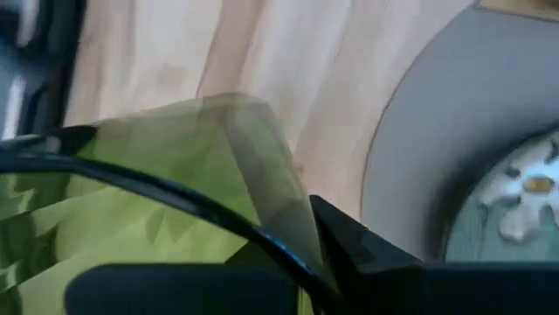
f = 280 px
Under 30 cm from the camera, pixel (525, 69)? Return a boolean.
true
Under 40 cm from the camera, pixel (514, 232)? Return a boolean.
true
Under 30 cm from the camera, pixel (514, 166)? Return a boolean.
true
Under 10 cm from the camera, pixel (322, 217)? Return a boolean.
true
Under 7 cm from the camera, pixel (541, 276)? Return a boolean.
true
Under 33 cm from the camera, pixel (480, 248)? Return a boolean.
true
